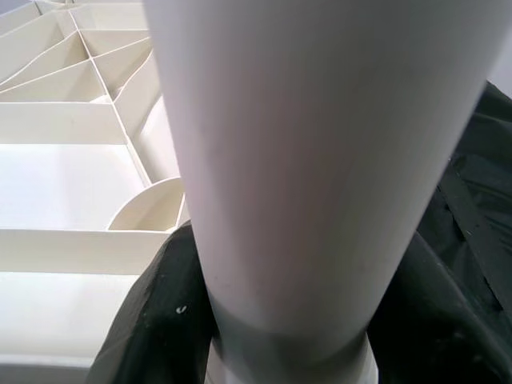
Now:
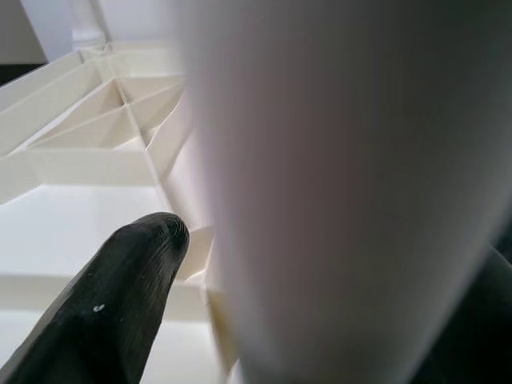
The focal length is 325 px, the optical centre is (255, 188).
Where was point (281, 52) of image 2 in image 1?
out of view
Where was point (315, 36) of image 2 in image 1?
out of view
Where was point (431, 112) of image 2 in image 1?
out of view
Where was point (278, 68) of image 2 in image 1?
out of view
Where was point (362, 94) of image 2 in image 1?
out of view
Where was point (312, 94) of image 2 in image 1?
out of view
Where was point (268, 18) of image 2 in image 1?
out of view
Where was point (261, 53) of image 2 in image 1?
out of view
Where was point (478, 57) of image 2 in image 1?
out of view
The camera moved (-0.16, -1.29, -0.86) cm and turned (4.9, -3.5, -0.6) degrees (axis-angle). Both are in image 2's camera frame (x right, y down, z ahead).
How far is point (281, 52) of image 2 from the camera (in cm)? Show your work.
Same point in image 1: out of view, so can't triangulate
Depth by eye ≈ 6.5 cm
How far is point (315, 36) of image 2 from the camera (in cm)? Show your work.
Same point in image 1: out of view, so can't triangulate
Depth by eye ≈ 6.0 cm
